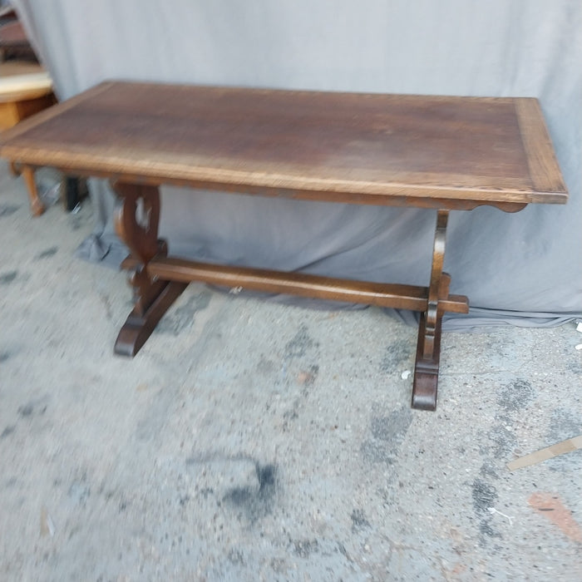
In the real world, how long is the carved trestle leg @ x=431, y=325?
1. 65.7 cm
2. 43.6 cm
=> 1. 65.7 cm
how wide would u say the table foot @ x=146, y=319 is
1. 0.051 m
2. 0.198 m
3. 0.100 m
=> 3. 0.100 m
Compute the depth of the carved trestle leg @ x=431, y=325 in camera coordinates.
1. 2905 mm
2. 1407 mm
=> 1. 2905 mm
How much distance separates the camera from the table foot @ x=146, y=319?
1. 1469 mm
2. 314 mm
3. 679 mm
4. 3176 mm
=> 4. 3176 mm
